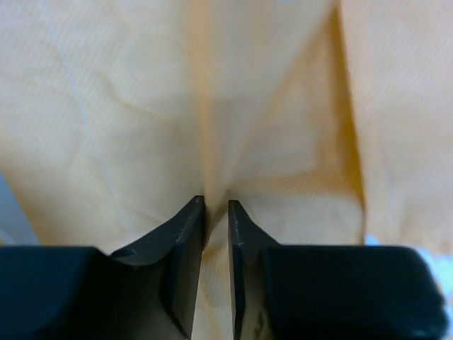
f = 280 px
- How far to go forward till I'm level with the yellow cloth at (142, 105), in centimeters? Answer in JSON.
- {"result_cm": 1.7}
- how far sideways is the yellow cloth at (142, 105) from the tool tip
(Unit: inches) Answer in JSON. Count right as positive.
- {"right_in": -1.2}
